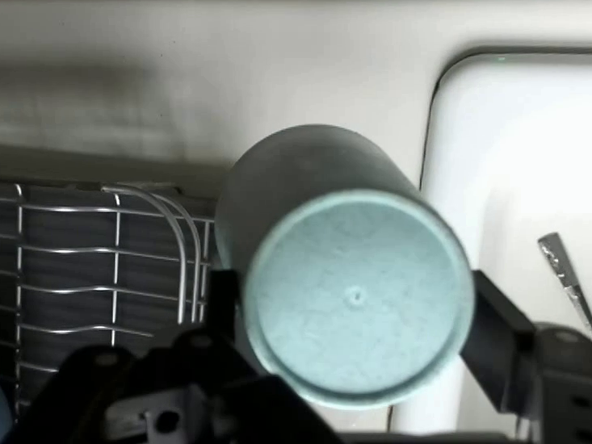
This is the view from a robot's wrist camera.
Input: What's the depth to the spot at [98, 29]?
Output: 496 mm
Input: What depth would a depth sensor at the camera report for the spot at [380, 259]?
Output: 152 mm
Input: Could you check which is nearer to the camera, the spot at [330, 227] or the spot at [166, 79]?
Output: The spot at [330, 227]
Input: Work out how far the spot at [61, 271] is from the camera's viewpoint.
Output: 466 mm
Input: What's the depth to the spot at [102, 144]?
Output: 504 mm
